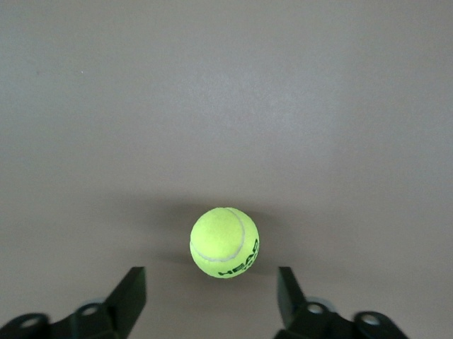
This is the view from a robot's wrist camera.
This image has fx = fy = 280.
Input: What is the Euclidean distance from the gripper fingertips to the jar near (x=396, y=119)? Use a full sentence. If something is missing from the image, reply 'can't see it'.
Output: can't see it
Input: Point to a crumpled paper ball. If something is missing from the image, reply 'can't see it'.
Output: can't see it
